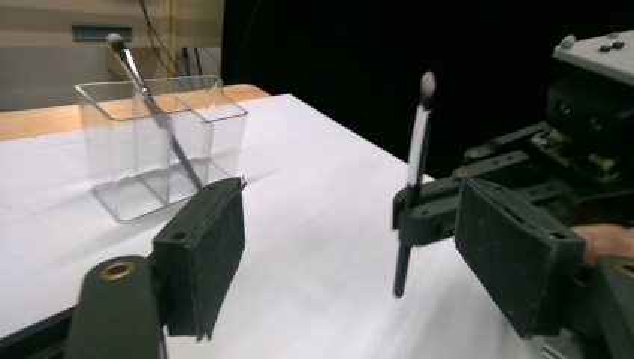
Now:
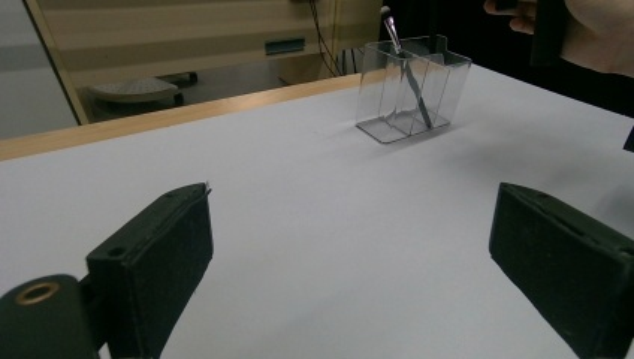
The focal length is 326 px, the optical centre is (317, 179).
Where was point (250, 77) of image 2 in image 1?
[65, 63]
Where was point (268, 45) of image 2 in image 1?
[78, 29]
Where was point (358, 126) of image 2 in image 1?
[94, 191]
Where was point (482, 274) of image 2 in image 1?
out of view
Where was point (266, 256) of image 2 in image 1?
out of view
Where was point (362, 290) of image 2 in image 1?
out of view
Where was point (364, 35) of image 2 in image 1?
[208, 34]
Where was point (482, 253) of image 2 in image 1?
out of view
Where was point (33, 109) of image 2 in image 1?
out of view
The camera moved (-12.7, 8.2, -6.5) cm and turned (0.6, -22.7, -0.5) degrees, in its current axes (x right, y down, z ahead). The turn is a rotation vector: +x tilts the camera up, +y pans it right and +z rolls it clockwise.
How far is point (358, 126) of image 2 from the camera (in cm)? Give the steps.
Match in image 1: (94, 191)
Lens distortion: small
Corrected for the turn = (94, 191) rotated by (-0.6, 22.7, 0.5) degrees = (250, 191)
Shift in x = 250 − 358 = -108 px
Pixels from centre = 250 − 317 = -67 px
Depth = (focal length × move right − pixels from centre × move ahead) ÷ shift = (326 × (-12.7) − (-67) × (-6.5)) ÷ (-108) = (-4140.2 − 435.5) ÷ (-108) = -4575.7 ÷ (-108) = 42.4 cm
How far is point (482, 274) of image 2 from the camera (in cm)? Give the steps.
Match in image 1: out of view, so can't triangulate
Depth ≈ 24.1 cm
